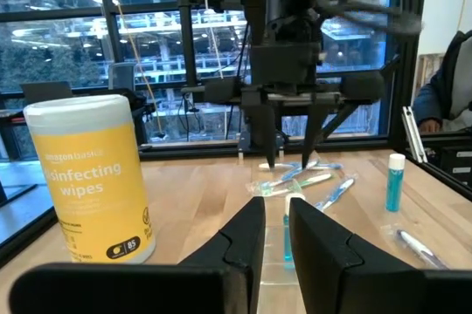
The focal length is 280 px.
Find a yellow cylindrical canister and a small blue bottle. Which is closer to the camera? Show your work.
Yellow cylindrical canister: pixel (80, 126), depth ≈ 28.9 cm
Small blue bottle: pixel (397, 160), depth ≈ 43.9 cm
Depths: 28.9 < 43.9
Closer: yellow cylindrical canister
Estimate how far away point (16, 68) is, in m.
3.299
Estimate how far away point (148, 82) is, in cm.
327.6
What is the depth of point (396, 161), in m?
0.440
